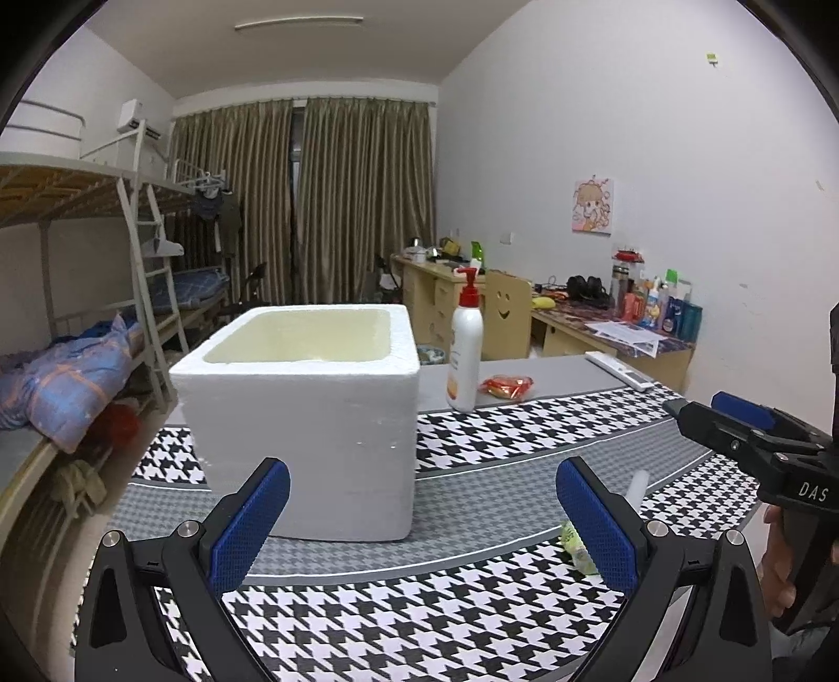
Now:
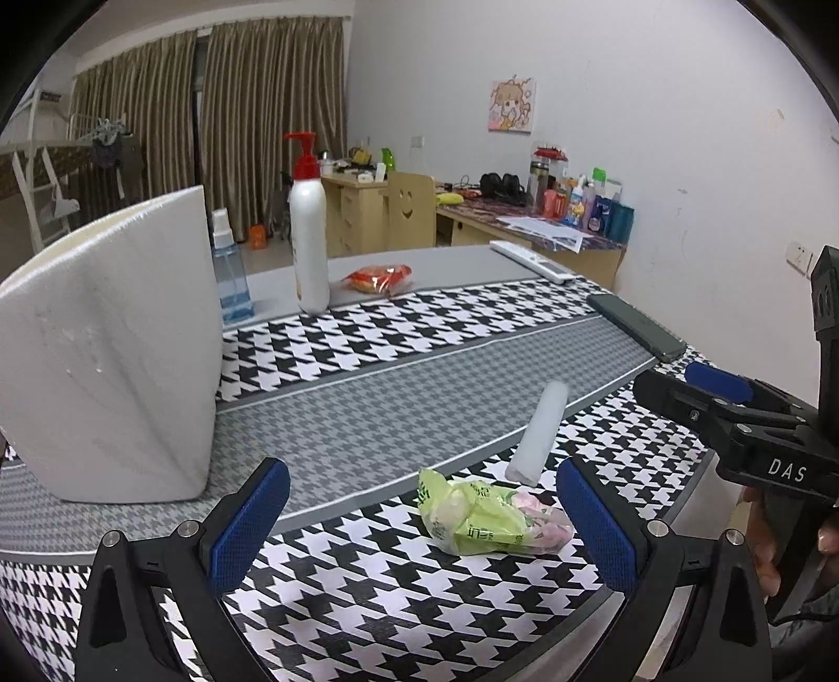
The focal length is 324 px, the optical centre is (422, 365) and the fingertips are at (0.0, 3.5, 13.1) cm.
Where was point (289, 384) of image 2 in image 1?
[459, 465]
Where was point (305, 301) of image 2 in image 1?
[458, 402]
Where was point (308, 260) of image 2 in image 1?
[467, 371]
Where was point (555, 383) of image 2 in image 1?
[639, 471]
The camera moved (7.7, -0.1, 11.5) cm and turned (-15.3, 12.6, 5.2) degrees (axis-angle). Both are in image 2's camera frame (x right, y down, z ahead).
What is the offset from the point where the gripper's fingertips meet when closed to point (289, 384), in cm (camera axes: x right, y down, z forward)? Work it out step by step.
Same point in image 1: (459, 465)
Lens distortion: too large to triangulate
Depth ≈ 25.0 cm
Right of the camera ≈ -10.9 cm
Down from the camera ≈ 1.6 cm
Offset = (right, down, depth) − fingertips = (-10.9, 1.6, 25.0) − (0.0, 3.5, 13.1) = (-10.9, -1.9, 11.9) cm
Between the fingers? no
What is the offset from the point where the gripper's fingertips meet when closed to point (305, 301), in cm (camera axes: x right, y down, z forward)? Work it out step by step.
Same point in image 1: (458, 402)
Lens distortion: too large to triangulate
Depth ≈ 32.9 cm
Right of the camera ≈ -12.6 cm
Down from the camera ≈ -6.9 cm
Offset = (right, down, depth) − fingertips = (-12.6, -6.9, 32.9) − (0.0, 3.5, 13.1) = (-12.6, -10.4, 19.8) cm
Between the fingers? no
